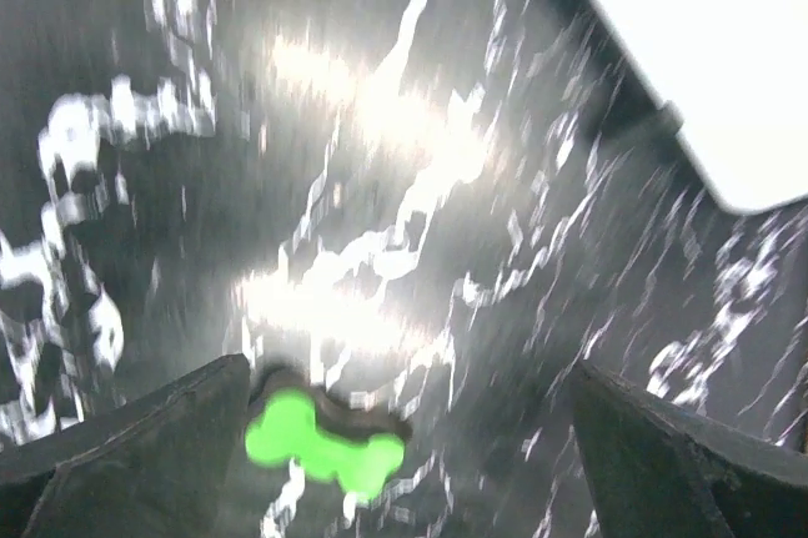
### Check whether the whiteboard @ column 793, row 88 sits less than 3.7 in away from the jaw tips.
no

